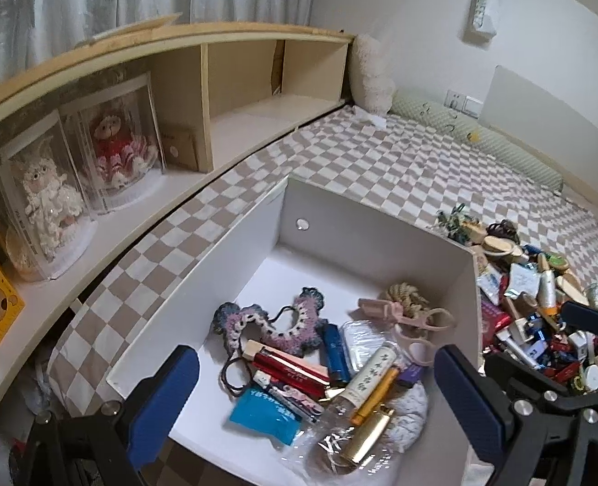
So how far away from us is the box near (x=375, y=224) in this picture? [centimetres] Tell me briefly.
Estimated at 34.4 centimeters.
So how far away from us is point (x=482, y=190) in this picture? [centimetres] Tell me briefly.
Estimated at 71.1 centimeters.
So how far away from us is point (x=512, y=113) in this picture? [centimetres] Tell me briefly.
Estimated at 90.1 centimeters.
